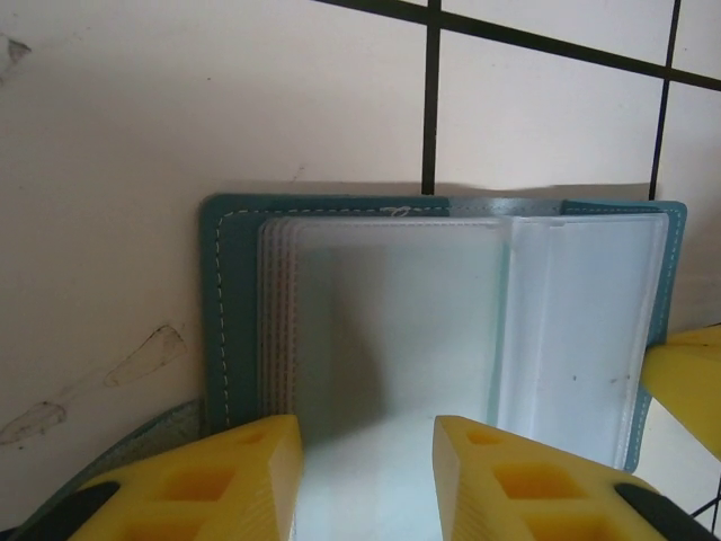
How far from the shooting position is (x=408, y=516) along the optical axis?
0.359ft

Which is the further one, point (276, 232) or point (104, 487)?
point (276, 232)

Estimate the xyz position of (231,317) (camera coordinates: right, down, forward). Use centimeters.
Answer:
(-2.5, 0.9, 8.7)

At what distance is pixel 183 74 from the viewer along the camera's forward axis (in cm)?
7.9

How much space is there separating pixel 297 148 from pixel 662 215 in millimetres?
122

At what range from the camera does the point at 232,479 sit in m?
0.066

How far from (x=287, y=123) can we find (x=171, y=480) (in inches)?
2.66

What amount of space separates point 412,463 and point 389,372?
0.026 m

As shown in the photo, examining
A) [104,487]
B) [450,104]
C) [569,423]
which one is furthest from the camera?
[569,423]

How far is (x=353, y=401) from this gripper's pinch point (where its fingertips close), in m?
0.007

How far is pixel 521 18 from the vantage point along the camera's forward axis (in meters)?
0.114

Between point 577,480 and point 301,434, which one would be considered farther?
point 301,434

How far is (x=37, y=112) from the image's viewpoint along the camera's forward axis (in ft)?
0.229

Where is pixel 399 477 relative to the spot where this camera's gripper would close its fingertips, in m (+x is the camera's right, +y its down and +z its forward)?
(0.008, 0.014, 0.012)

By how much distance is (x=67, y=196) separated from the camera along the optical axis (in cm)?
7.4

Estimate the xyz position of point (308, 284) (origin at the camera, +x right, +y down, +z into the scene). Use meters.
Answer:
(-0.010, 0.002, 0.087)

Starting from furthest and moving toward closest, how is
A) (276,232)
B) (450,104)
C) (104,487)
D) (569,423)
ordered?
(569,423)
(450,104)
(276,232)
(104,487)

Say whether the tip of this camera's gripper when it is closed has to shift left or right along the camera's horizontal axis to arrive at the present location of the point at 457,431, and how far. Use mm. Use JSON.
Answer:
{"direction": "right", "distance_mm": 17}

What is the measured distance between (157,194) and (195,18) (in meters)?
0.032

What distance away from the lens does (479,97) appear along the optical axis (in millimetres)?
112

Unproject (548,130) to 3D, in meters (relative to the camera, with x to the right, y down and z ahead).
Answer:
(0.054, -0.041, 0.126)

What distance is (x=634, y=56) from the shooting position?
0.456 ft

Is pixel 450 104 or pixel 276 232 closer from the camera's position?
pixel 276 232

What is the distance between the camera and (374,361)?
96 mm

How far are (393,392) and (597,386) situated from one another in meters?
0.081

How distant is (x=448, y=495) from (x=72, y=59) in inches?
3.82

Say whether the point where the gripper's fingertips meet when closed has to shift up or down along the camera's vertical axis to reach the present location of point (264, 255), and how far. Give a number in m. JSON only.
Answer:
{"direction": "up", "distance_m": 0.038}
